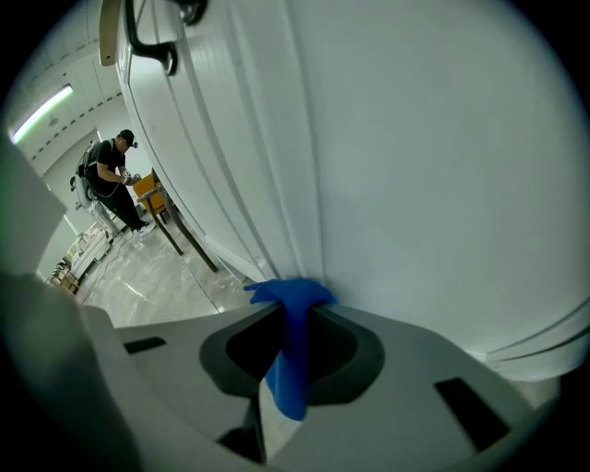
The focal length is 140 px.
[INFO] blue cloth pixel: column 292, row 343
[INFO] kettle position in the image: can't see any kettle
